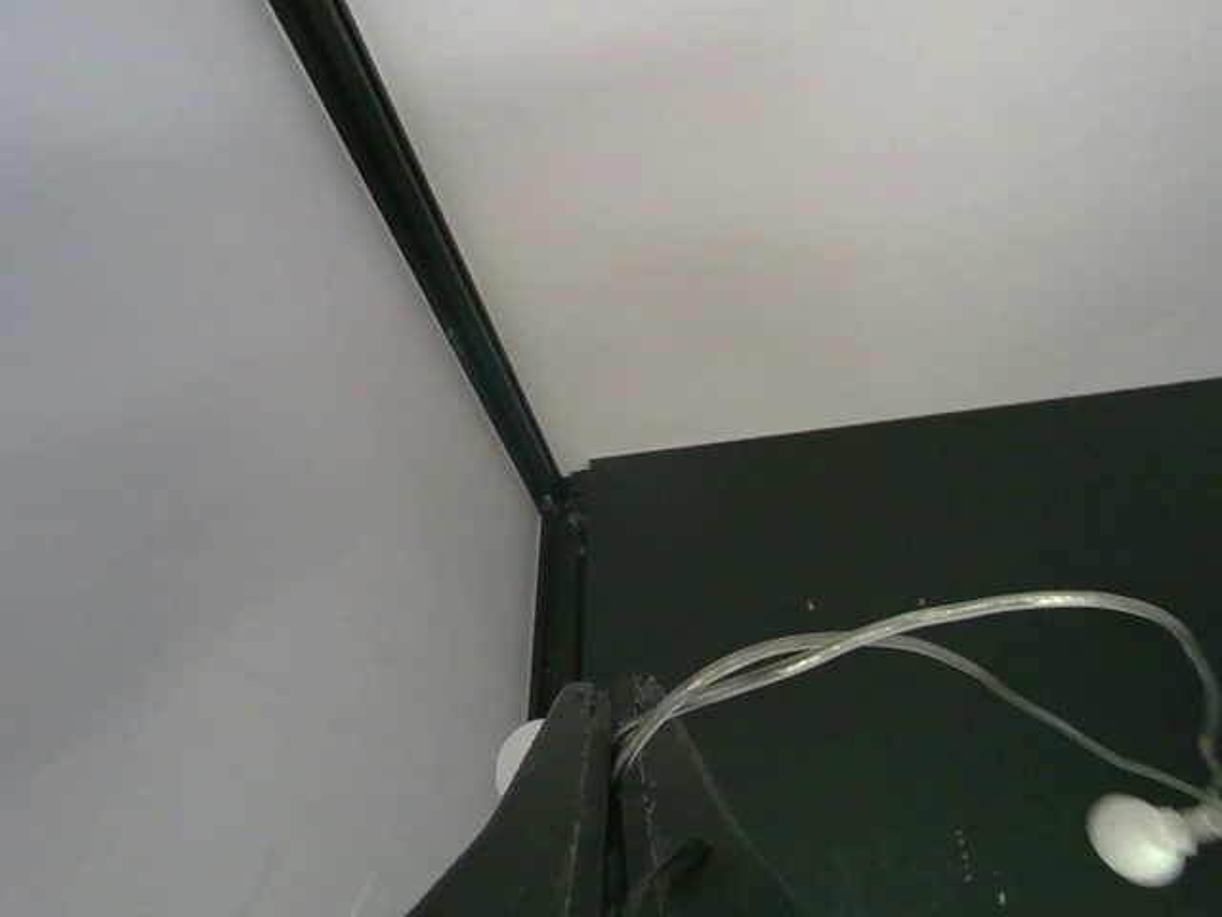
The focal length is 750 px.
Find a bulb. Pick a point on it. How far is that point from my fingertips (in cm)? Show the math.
Where the fingertips would meet: at (619, 722), depth ≈ 9.6 cm
Bulb: at (1138, 839), depth ≈ 46.3 cm
Ahead = object depth - fingertip depth = 46.3 - 9.6 = 36.7 cm
Right of the fingertips ≈ 32.7 cm
Down from the fingertips ≈ 20.2 cm
Total distance = sqrt(ahead^2 + right^2 + down^2) = sqrt(36.7^2 + 32.7^2 + 20.2^2) = 53.1 cm
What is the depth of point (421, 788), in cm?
44.8
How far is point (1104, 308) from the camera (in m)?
0.60
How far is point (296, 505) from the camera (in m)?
0.36
